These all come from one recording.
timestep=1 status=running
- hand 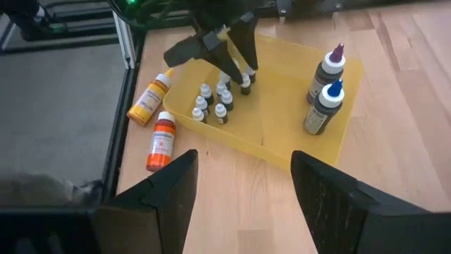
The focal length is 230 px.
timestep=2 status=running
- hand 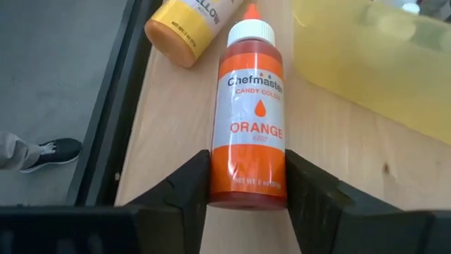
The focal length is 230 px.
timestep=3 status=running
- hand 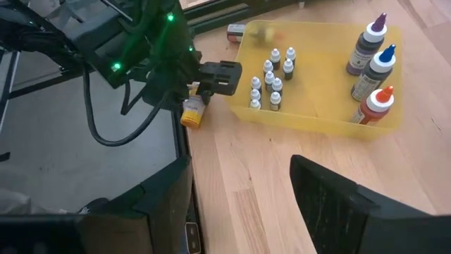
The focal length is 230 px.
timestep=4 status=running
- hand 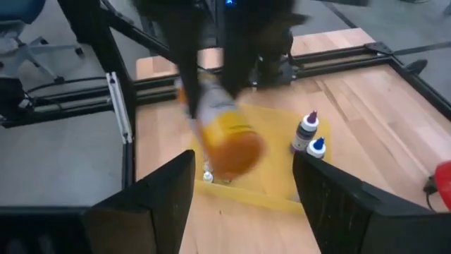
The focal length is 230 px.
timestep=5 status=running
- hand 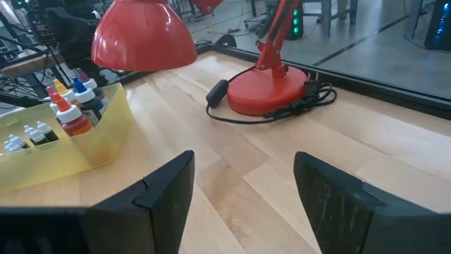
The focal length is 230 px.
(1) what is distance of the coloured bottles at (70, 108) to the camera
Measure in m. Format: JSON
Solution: {"answer_m": 0.319}
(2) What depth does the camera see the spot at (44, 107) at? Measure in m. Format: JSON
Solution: {"answer_m": 0.476}
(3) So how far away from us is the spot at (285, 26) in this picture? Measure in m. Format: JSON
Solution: {"answer_m": 0.361}
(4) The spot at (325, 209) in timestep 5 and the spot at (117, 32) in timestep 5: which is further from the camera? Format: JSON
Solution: {"answer": "spot at (117, 32) in timestep 5"}
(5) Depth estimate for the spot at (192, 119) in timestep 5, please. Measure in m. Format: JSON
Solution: {"answer_m": 0.402}
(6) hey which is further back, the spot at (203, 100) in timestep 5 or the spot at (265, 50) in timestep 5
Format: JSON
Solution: {"answer": "spot at (203, 100) in timestep 5"}
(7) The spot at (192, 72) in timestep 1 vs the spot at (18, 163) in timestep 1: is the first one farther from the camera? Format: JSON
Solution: {"answer": false}
